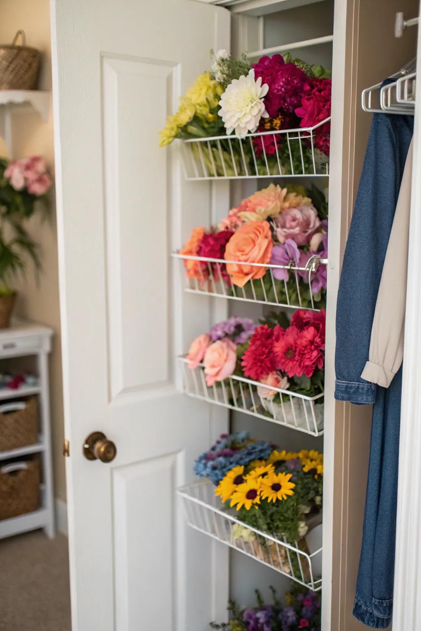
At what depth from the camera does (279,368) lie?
1472mm

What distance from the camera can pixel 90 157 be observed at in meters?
1.50

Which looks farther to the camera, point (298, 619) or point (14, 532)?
point (14, 532)

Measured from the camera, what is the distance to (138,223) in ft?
5.33

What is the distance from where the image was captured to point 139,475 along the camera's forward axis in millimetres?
1693

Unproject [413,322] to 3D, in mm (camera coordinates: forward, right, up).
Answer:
(1083, 348, -12)

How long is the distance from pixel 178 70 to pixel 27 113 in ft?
5.62

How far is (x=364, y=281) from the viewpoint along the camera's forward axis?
1192 mm

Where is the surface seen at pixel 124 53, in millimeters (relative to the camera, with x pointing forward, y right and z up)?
(1525, -208, 632)

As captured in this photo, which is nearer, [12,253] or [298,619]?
[298,619]

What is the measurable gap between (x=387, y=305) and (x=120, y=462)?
2.75 ft

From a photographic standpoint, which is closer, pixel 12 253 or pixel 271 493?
pixel 271 493

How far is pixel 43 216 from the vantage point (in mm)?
3131

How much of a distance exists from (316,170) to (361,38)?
33cm

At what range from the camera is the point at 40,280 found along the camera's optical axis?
126 inches

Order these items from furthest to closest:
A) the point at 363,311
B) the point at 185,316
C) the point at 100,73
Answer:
the point at 185,316 > the point at 100,73 > the point at 363,311

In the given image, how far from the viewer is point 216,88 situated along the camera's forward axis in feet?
5.12

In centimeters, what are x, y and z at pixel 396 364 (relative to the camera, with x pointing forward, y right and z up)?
(118, 35, -9)

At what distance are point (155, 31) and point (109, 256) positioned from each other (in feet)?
1.89

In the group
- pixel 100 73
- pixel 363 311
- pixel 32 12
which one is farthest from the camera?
pixel 32 12

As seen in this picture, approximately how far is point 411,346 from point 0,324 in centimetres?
237

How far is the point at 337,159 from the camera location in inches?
49.2

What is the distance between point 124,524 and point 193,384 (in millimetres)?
413
